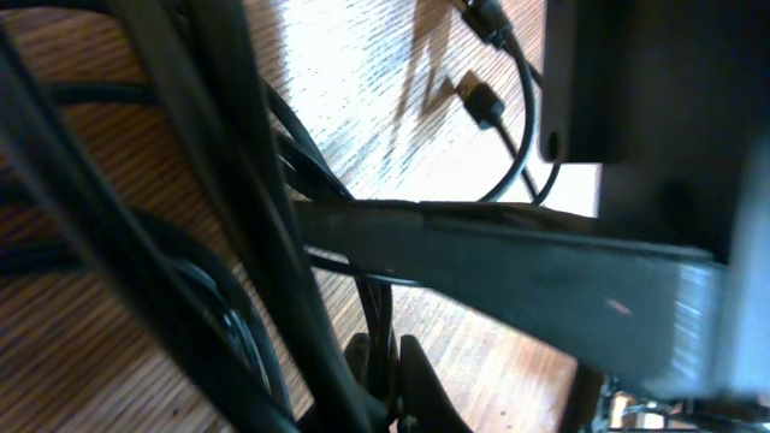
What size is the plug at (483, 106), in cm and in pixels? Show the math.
Real size ≈ 2.7 cm
Endpoints: (461, 81), (498, 122)
Size in the image = √((498 − 461)² + (122 − 81)²) = 55 px
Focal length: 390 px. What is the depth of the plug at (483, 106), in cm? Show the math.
Depth = focal length × real size / size in the image = 390 × 2.7 / 55 = 19.1 cm
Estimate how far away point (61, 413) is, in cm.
7.8
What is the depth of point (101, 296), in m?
0.082
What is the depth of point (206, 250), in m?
0.095
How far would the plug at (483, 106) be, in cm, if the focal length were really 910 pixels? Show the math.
Depth = focal length × real size / size in the image = 910 × 2.7 / 55 = 44.7 cm
